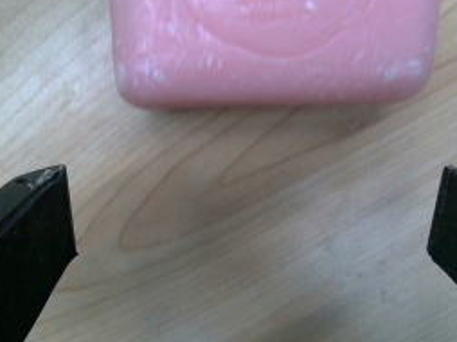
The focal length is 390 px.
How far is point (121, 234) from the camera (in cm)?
12.8
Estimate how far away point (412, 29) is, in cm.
8.6
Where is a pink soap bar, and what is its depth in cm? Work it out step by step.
Location: (243, 33)
Opposite edges: (114, 34), (436, 34)
Size in the image = 436 - 114 = 322 px
Actual size ≈ 7.3 cm
Distance from the camera = focal length × actual size / size in the image = 390 × 7.3 / 322 = 8.8 cm
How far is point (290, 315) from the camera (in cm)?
13.0
